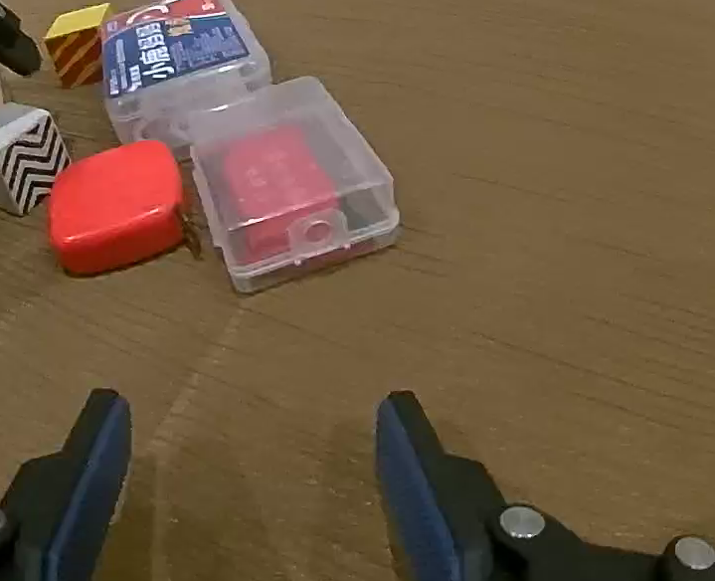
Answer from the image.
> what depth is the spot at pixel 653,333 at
The camera is 180 mm from the spot at pixel 653,333.
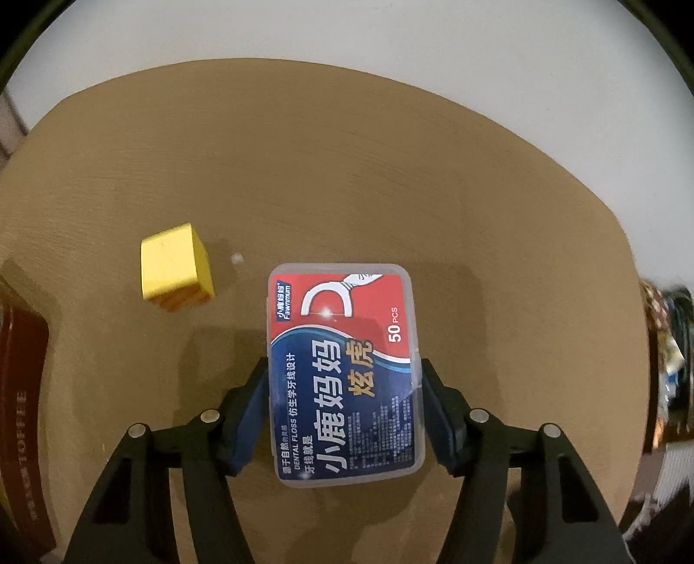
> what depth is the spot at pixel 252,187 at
The camera is 161 mm from the spot at pixel 252,187.
